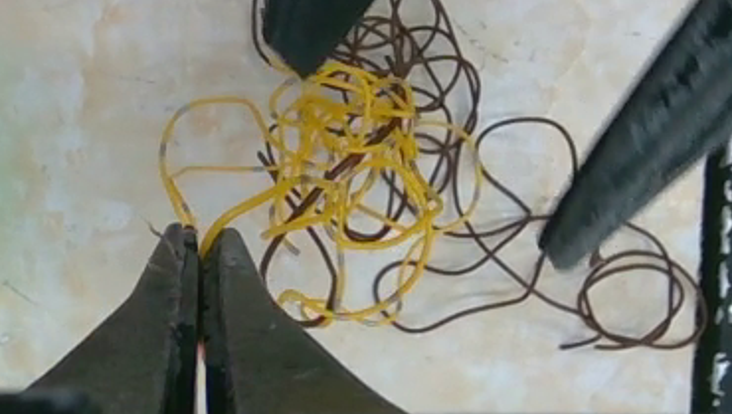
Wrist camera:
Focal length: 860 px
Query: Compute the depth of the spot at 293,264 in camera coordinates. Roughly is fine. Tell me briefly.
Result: The spot at 293,264 lies at roughly 369 mm from the camera.
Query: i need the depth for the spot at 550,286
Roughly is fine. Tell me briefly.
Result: The distance between the lens and the spot at 550,286 is 381 mm.
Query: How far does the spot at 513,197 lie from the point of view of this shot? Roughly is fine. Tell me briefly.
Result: The distance from the camera to the spot at 513,197 is 375 mm.
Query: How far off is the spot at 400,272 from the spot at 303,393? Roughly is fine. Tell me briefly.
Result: The distance from the spot at 303,393 to the spot at 400,272 is 295 mm.
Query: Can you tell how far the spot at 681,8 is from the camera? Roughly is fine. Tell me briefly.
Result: The spot at 681,8 lies at roughly 373 mm from the camera.
